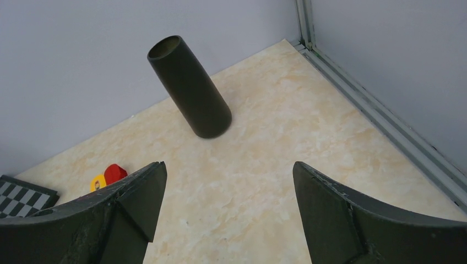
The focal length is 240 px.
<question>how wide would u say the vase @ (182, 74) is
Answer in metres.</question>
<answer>0.083</answer>
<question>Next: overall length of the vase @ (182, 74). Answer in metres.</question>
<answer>0.222</answer>
